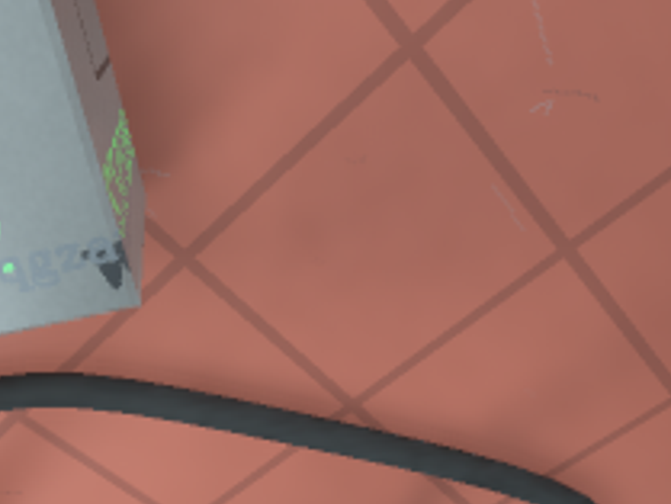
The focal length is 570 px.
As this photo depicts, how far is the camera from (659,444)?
5.55 inches

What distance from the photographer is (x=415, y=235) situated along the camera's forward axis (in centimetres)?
10.3

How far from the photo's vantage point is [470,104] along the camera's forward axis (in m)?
0.096

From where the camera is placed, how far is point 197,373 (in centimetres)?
10.2

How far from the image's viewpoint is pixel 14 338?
0.088m
